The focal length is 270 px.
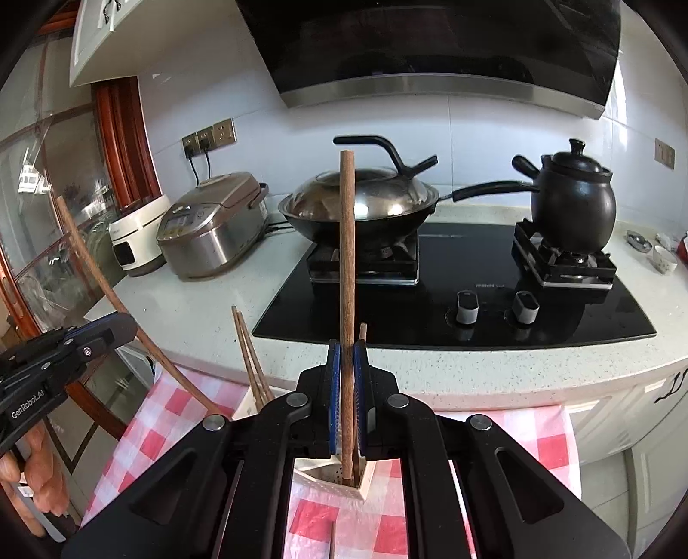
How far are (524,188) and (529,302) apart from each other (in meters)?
0.215

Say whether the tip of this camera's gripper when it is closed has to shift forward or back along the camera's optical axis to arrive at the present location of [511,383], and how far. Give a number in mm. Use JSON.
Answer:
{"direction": "forward", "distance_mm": 151}

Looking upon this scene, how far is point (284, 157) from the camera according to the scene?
769mm

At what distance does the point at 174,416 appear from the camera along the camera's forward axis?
395 mm

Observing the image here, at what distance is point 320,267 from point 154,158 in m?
1.002

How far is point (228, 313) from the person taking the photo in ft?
1.630

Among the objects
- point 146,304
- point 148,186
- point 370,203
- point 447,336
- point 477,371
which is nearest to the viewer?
point 477,371

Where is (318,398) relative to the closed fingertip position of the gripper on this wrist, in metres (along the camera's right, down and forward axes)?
(-0.010, 0.001, -0.048)

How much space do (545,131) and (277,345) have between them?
892 mm

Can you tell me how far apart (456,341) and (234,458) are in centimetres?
35.2

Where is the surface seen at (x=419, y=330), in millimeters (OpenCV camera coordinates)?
(111, 70, 386)

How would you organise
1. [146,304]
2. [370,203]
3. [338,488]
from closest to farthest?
1. [338,488]
2. [370,203]
3. [146,304]

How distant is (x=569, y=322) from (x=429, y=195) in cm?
34.6

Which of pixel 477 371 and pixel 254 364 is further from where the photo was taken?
pixel 477 371

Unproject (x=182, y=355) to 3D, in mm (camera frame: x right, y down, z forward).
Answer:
(-302, 133, 413)

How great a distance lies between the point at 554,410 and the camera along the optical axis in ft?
0.985

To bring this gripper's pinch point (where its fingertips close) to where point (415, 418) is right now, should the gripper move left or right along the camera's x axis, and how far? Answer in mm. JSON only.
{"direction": "right", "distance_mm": 20}

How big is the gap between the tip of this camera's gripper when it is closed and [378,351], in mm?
252

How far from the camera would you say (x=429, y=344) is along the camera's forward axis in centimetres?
36.1

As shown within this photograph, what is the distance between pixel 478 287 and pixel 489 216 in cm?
37.4

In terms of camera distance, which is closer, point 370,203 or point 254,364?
point 254,364

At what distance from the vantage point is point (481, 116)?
0.560m

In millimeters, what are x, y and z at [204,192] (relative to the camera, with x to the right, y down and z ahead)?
(-369, -238, 592)

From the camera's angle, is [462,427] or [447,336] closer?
[462,427]

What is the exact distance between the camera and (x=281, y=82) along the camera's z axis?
0.513 m

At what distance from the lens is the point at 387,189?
41.4cm

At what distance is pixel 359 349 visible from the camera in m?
0.117
